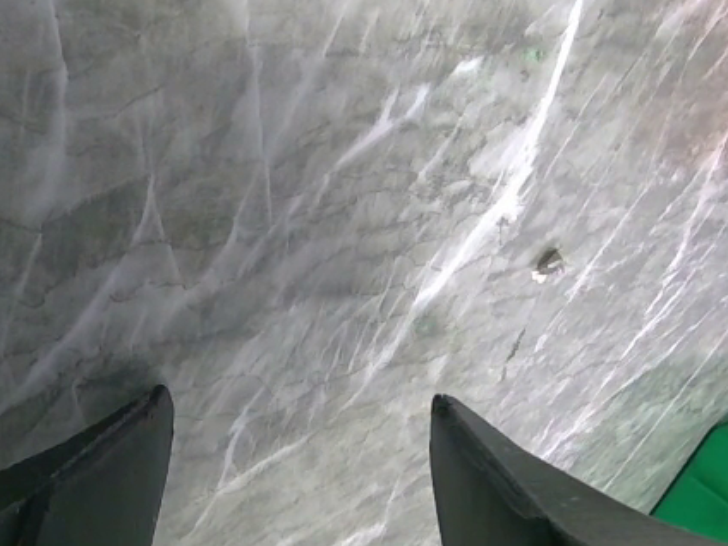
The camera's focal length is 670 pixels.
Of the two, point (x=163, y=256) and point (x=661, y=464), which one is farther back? point (x=661, y=464)
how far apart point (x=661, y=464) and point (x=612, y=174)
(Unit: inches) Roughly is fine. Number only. 12
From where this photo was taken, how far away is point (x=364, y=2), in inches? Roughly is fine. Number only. 5
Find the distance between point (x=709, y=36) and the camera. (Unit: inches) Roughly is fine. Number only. 8
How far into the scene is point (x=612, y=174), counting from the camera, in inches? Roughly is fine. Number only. 9
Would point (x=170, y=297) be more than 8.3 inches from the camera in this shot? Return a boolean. false
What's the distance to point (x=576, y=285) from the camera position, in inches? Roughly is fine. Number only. 9
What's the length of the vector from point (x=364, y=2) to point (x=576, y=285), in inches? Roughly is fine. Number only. 6
